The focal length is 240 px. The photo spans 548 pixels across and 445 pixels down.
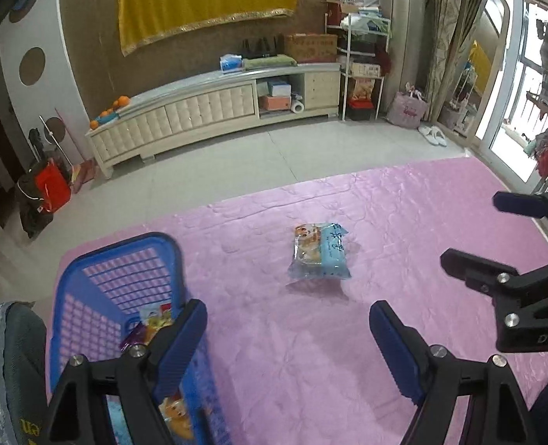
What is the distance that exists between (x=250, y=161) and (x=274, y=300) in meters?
1.082

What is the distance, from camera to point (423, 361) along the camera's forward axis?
2.33 inches

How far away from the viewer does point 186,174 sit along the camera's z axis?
125.2 centimetres

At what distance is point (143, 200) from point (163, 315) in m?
1.061

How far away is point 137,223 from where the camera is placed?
1.048m

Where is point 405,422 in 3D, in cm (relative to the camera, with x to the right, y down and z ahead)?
(15.1, 23.3, 17.2)

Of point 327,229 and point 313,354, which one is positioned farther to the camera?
point 327,229

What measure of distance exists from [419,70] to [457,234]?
174.3cm

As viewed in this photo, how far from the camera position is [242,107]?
1.364 metres

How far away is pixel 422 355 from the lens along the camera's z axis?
6.2cm

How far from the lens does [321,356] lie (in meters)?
0.247

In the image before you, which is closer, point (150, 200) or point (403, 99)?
point (150, 200)

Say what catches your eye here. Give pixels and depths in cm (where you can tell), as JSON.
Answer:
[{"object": "long cream cabinet", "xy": [213, 107], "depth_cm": 130.0}, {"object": "counter", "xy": [322, 364], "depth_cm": 24.0}, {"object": "blue plastic basket", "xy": [87, 286], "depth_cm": 22.6}, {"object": "yellow cloth", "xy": [204, 6]}]

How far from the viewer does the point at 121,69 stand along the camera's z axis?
45.19 inches

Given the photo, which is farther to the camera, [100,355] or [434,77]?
[434,77]

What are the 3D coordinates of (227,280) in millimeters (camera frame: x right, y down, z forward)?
(-66, 81, 327)

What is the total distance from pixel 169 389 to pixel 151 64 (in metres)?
1.824

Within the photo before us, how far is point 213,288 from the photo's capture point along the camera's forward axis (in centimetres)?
32.0
